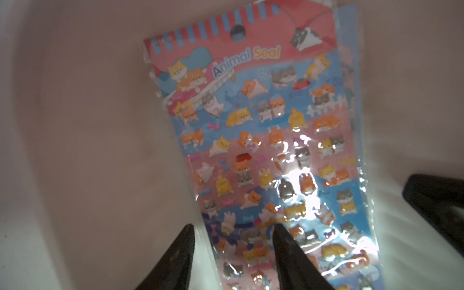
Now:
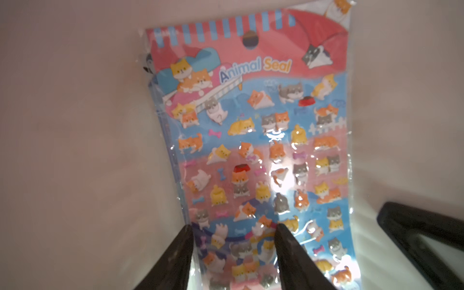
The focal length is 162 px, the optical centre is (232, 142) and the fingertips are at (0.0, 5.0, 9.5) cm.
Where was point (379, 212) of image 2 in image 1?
[404, 187]
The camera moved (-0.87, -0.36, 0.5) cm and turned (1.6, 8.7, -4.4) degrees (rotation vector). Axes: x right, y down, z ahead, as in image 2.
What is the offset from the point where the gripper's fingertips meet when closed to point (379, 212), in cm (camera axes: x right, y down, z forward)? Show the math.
Match in image 1: (404, 187)
Lens distortion: small
Corrected for the turn = (404, 187) rotated by (-1.6, -8.7, 4.4) degrees = (356, 196)
Parallax in x = 356 - 379 = -23 px
Pixels from centre = 356 - 232 = 124 px
Depth = (focal length · move right - pixels from centre · move ahead) / parallax = (162 · (-0.87) - 124 · 0.5) / (-23) = (-140.94 - 62) / (-23) = -202.94 / (-23) = 8.8 cm
Right of the camera ≈ 8.0 cm
Down from the camera ≈ 3.6 cm
From the fingertips = (right, down, depth) - fingertips = (8.0, 3.6, 8.8) - (0.0, 5.0, 9.5) = (8.0, -1.4, -0.7) cm
Is that point where the fingertips would close? no
